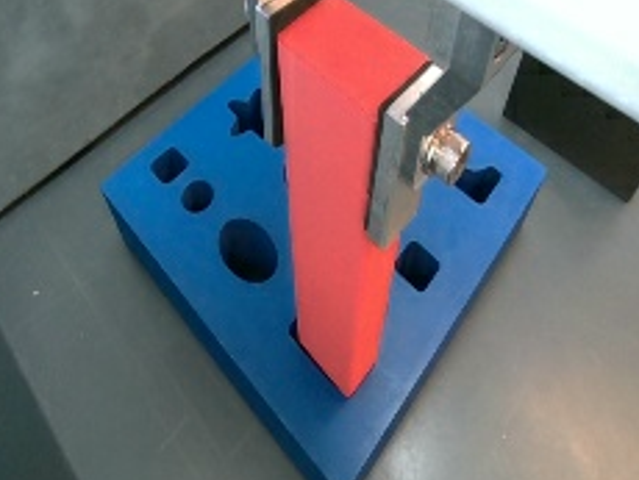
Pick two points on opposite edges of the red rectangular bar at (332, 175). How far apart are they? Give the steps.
True size ~ 14.3 cm
Edges: (305, 349), (358, 12)
Size in the image = sqrt((358 - 305)**2 + (349 - 12)**2) = 341 px
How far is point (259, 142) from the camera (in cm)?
32.0
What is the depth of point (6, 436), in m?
0.240
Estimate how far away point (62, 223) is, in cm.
35.3
